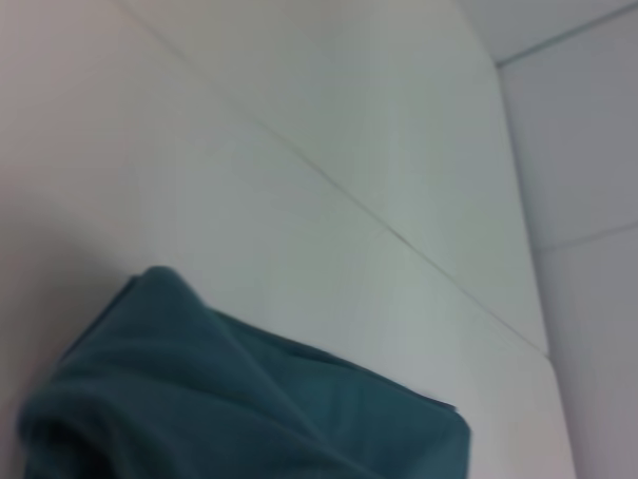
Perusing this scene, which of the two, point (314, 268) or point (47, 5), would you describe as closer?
point (47, 5)

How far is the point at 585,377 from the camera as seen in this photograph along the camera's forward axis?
0.943 meters

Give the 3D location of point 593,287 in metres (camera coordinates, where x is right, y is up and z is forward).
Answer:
(0.413, -0.073, 0.981)

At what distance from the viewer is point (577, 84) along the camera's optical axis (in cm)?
110.8

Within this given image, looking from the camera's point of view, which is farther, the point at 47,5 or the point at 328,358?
the point at 328,358

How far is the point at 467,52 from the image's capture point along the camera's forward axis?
3.434 ft

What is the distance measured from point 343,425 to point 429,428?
0.134 meters

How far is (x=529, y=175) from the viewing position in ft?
3.618

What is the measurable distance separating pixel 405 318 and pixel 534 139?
67.6cm

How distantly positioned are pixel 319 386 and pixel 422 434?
14.5 cm

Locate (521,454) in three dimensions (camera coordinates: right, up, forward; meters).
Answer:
(0.223, -0.237, 0.716)

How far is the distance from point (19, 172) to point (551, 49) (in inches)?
42.53

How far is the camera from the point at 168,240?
0.340 m

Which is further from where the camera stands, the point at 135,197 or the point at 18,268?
the point at 135,197

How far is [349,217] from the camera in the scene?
1.736 ft

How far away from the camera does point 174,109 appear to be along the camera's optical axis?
37.6cm

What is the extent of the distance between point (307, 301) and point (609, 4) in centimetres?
92.4

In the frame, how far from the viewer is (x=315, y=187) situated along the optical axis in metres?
0.495

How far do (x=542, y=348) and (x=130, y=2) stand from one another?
758 millimetres

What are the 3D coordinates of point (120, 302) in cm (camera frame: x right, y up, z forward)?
(-9.2, -2.9, 29.8)

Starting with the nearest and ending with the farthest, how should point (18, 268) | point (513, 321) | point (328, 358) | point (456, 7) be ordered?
point (18, 268), point (328, 358), point (513, 321), point (456, 7)

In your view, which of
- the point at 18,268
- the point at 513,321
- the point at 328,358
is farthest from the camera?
the point at 513,321

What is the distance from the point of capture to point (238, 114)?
43.3cm
